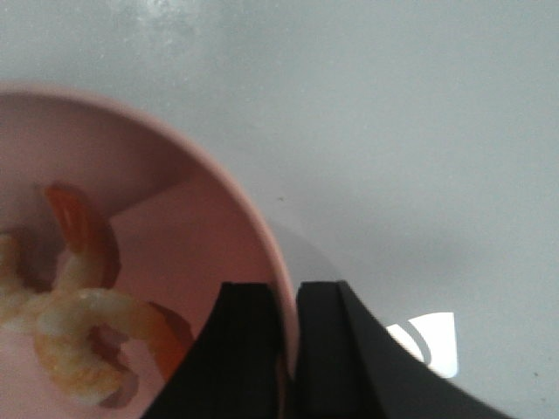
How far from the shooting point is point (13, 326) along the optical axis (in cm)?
14.4

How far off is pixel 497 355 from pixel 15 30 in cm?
22.2

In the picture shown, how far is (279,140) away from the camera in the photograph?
164mm

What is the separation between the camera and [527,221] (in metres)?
0.158

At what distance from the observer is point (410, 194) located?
0.161 meters

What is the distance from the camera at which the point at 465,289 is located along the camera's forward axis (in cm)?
16.0

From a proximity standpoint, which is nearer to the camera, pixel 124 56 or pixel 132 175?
pixel 132 175

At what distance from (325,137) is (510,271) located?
8.4cm

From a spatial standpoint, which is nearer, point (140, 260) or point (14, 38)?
point (140, 260)

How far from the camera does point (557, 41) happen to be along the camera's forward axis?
15.7 centimetres

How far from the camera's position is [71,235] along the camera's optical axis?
147 mm

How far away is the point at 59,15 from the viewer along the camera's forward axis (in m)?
0.168

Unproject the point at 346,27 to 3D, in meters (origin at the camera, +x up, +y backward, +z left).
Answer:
(0.064, -0.162, -0.026)

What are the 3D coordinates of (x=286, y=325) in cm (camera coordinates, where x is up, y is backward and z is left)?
(-2.7, -9.4, -0.2)

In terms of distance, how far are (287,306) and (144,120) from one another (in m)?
0.095

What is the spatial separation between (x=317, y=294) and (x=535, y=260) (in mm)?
103

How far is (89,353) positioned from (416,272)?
119 mm

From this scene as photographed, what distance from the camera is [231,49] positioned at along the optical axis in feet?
0.539

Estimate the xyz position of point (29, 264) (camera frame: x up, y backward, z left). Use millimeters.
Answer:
(-22, -150, 85)

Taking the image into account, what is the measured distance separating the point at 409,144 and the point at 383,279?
0.052m
